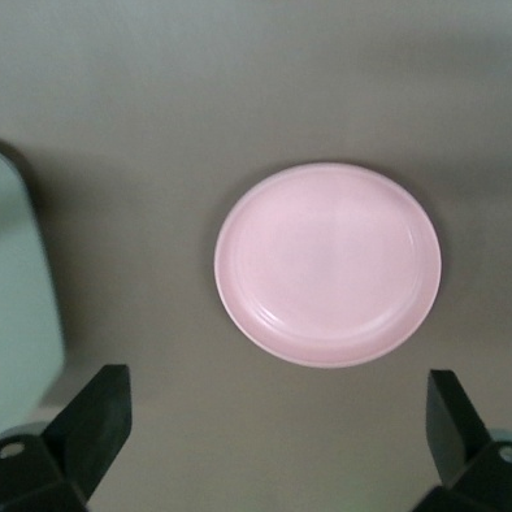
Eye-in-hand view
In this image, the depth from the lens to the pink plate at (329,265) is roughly 18 inches.
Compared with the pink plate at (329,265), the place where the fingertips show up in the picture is lower.
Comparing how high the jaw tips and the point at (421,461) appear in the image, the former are higher.
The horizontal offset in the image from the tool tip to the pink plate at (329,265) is 1 inch right.
